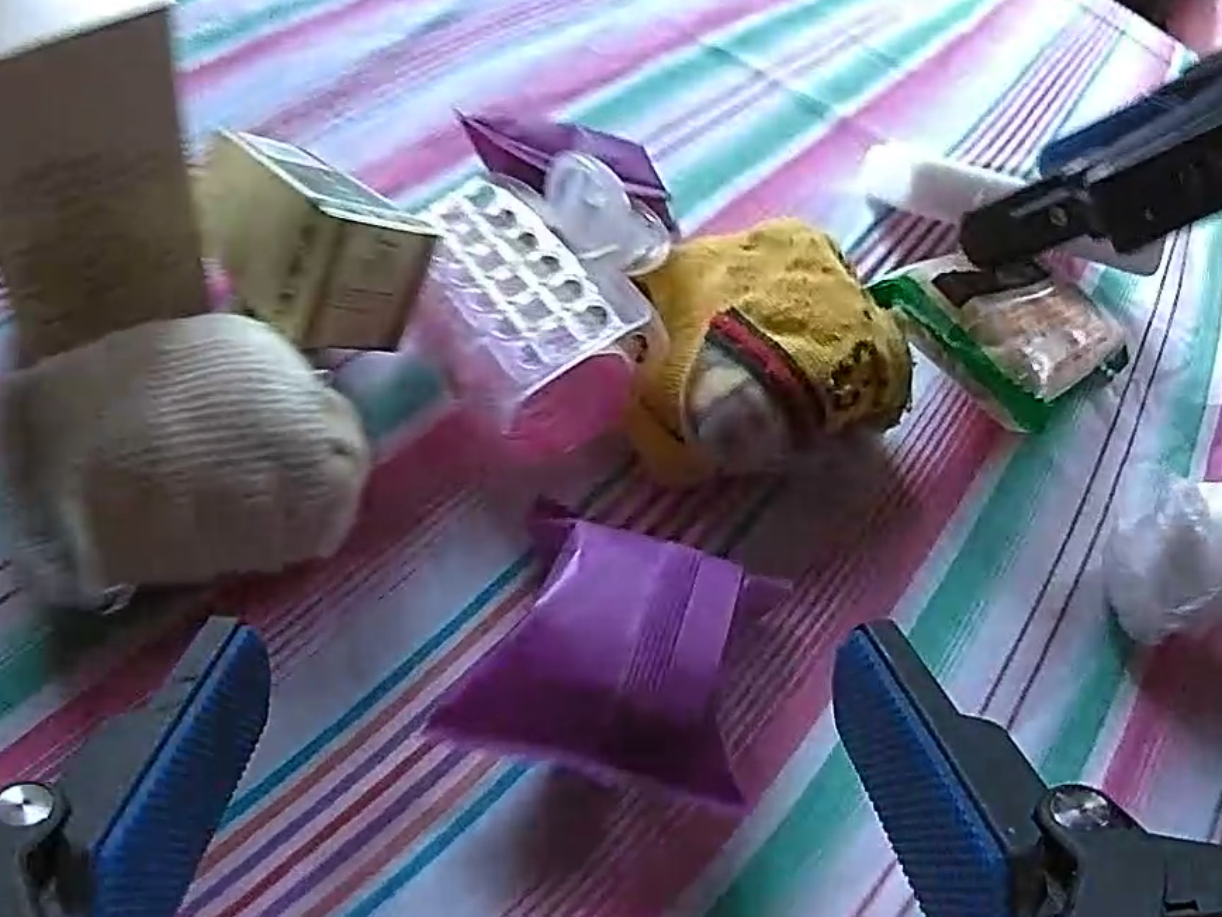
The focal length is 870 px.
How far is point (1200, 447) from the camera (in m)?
0.22
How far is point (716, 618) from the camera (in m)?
0.15
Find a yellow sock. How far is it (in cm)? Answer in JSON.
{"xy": [779, 338], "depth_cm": 18.1}
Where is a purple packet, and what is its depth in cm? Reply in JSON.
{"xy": [611, 661], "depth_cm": 14.2}
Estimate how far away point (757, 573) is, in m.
0.19
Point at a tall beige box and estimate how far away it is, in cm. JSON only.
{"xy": [62, 141], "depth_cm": 14.9}
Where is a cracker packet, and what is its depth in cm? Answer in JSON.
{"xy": [1018, 324], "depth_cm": 19.5}
